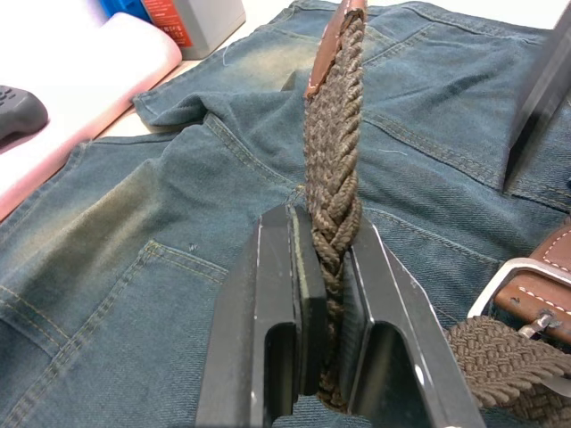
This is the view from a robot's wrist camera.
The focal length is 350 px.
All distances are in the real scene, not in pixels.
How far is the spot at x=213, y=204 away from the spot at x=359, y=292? Roughly 237 millimetres.
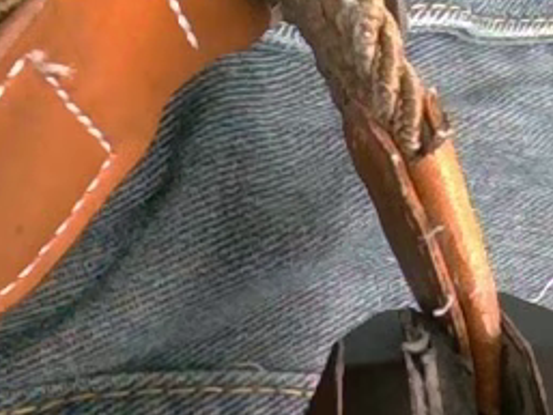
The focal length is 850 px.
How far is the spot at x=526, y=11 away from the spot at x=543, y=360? Roughly 129 millimetres.
